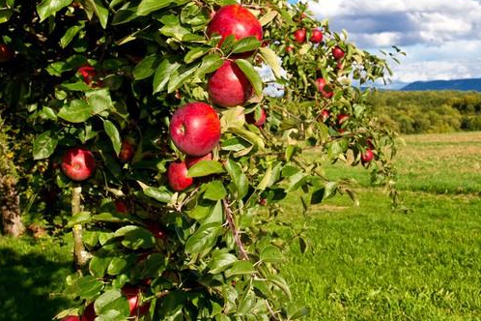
From where the picture was taken, the ripe red apple located at x=235, y=24 is about 1.21 meters away.
The distance from the green leaf located at x=159, y=2 to the ripe red apple located at x=235, y=24 is 0.13 meters.
The real width of the ripe red apple located at x=235, y=24 is roughly 0.08 meters.
